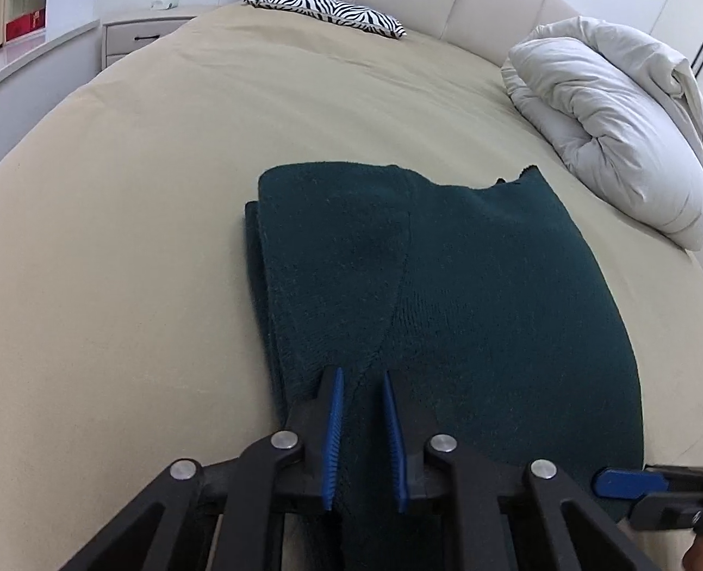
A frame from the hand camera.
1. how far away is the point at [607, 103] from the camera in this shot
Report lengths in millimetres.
406 mm
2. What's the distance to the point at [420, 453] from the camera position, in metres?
0.074 m
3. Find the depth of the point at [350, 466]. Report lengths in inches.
3.9 in
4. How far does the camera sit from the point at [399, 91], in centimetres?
44.1 cm
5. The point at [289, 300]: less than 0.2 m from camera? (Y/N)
Y
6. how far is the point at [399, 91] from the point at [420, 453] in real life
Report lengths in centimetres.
50.1 cm
